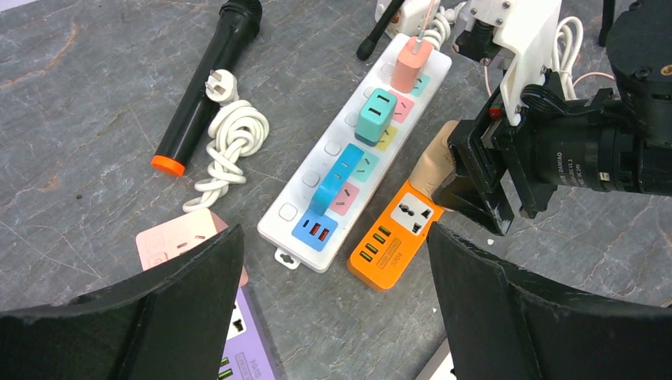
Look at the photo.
How far away from the viewer does the white power strip at pixel (299, 197) sit? Answer in millimetres. Tell me briefly.
Answer:
About 341 mm.
Tell me how far into the scene point (127, 39) sits, measured from the camera. Answer in millimetres. Tell me briefly.
Answer:
Estimated at 431 mm.
Which is closer to the camera if you compare point (656, 199) and point (607, 123)? Tell me briefly.
Answer:
Closer: point (607, 123)
